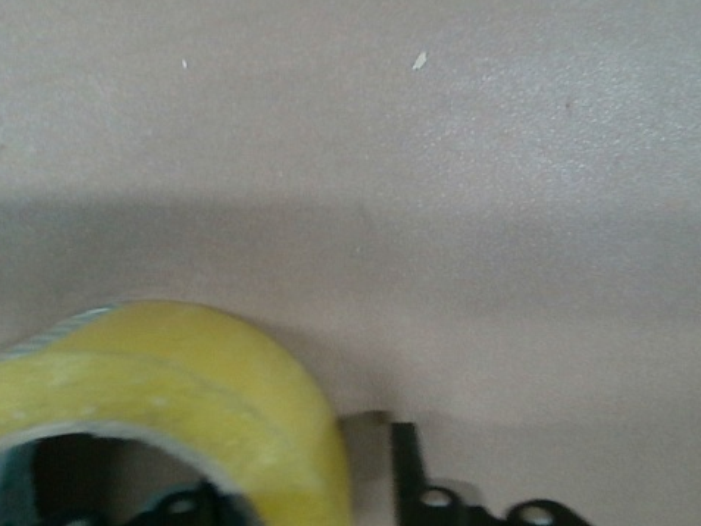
- distance camera the tape seen at <182, 376>
- 108 mm
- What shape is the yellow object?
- It is a thick, rounded ring with an opening in the middle.
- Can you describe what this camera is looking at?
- The view shows a plain, slightly shiny pinkish-beige surface with a few small pale flecks and soft shadows. In the lower left is part of a yellow roll that looks like tape, and black gripper parts with round metal-looking spots poke in along the bottom edge.
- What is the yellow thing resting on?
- A pinkish-beige surface
